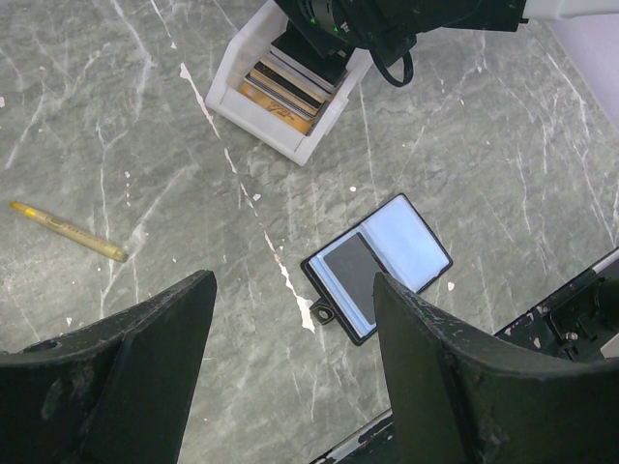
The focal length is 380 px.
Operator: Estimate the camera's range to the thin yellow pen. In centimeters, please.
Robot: 33.7
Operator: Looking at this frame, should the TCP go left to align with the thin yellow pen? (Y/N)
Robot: Y
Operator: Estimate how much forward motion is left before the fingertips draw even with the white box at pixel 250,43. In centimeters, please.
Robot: 30.5
